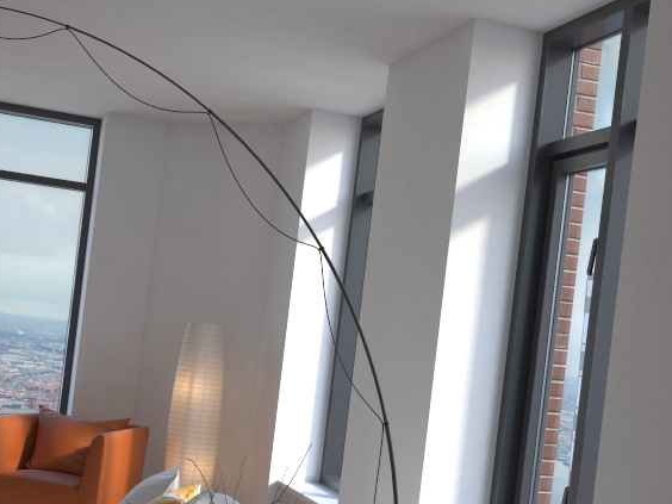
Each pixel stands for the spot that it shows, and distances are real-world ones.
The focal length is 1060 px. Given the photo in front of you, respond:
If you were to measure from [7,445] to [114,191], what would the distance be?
206 centimetres

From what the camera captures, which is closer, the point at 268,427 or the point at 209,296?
the point at 268,427

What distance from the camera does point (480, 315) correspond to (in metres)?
4.66

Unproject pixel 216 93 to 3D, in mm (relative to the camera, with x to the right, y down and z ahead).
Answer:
(-760, -998, 6772)

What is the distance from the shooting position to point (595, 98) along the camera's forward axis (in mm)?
4567

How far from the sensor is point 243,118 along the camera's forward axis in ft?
24.5

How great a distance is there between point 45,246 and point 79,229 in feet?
0.93

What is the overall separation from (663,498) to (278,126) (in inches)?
195

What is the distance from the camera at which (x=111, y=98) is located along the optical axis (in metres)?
7.29

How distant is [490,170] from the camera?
15.4 feet

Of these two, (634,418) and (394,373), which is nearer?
(634,418)

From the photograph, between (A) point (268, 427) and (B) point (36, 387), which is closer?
(A) point (268, 427)

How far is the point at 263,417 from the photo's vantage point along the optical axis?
698 centimetres

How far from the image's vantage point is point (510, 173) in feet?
15.5

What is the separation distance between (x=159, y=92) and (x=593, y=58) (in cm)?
323

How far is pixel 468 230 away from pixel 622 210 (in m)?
0.75

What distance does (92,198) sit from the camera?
804 centimetres

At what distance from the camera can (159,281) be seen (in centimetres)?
779

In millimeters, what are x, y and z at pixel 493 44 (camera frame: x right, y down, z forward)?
(691, -905, 4732)

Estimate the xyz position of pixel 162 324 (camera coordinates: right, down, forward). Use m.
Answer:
(-1.27, 0.53, 7.73)

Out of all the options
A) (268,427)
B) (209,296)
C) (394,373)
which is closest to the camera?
(394,373)

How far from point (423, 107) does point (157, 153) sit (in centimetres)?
327

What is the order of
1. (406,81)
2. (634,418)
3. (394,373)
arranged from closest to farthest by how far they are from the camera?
(634,418)
(394,373)
(406,81)
